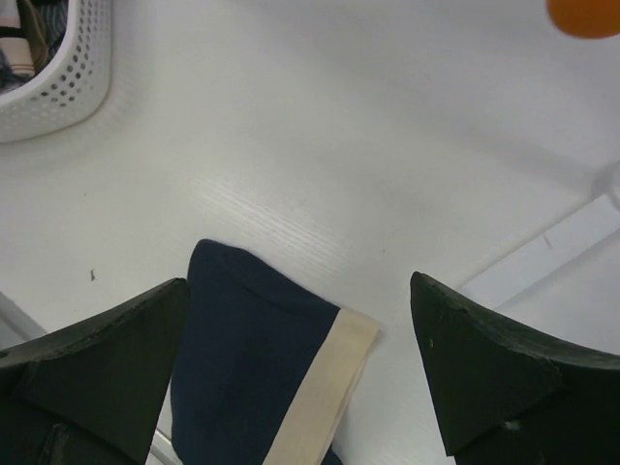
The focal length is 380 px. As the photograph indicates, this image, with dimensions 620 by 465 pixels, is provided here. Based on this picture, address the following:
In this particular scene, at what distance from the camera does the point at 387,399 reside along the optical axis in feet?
1.017

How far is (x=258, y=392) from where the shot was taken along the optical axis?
0.322 metres

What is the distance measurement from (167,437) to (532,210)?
0.375 meters

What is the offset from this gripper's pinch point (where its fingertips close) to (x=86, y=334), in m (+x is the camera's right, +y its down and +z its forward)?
(-0.048, 0.004, -0.060)

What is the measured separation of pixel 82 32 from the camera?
385 mm

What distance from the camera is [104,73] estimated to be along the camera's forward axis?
42.6cm

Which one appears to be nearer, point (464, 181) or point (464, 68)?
point (464, 181)

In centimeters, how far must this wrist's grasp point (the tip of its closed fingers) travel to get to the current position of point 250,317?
20.7

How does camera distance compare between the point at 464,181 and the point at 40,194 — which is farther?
the point at 40,194

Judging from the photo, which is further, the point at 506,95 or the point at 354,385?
the point at 506,95

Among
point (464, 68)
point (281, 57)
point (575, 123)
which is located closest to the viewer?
point (575, 123)

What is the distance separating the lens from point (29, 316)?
39.0 cm

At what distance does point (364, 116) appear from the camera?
0.380 metres

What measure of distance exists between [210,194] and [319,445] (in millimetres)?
251

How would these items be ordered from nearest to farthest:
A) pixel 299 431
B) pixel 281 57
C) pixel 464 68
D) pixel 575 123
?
pixel 299 431
pixel 575 123
pixel 464 68
pixel 281 57

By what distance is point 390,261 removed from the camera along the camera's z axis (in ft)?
1.112

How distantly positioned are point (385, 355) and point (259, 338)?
109 millimetres

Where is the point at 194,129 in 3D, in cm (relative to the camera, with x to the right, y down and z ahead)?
(-12.7, -11.5, 41.3)

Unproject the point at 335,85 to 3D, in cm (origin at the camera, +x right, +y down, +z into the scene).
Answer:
(2.5, -15.5, 39.5)

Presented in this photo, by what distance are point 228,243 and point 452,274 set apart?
20.8 centimetres

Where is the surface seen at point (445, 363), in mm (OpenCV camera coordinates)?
(39, 38, 112)

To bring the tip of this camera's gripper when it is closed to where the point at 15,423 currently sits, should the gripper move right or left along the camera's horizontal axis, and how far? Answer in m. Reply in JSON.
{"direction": "left", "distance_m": 0.044}

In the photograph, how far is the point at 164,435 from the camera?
0.336m

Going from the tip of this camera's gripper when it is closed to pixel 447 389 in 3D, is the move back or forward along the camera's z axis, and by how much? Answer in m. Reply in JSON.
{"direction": "back", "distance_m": 0.038}

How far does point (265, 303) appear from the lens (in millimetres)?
344

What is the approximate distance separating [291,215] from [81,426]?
11.58 inches

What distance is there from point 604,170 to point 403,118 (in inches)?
7.05
